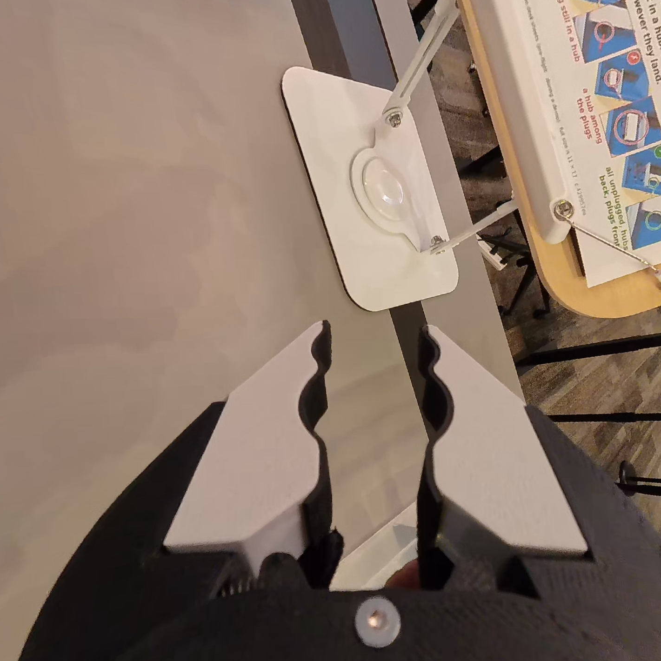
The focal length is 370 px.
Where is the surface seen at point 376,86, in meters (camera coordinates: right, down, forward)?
(0.055, -0.255, 0.421)

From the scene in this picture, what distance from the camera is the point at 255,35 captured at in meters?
0.351

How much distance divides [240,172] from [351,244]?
10.5 cm

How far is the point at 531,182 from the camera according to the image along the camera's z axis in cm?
22.5

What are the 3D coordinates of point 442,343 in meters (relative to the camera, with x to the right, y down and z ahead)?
(0.037, 0.005, 0.116)

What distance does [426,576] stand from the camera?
148mm

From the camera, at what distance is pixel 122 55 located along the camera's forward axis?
0.288 m

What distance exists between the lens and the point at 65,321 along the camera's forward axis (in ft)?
0.766

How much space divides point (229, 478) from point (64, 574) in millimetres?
27

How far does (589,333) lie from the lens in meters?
2.370

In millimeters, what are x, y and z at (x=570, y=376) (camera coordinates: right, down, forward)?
(1497, 289, 2124)

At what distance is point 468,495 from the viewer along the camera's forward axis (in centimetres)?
6.5

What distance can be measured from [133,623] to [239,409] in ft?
0.152

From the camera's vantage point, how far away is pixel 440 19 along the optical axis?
11.32 inches

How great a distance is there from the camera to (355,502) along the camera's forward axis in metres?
0.298

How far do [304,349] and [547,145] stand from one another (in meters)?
0.200
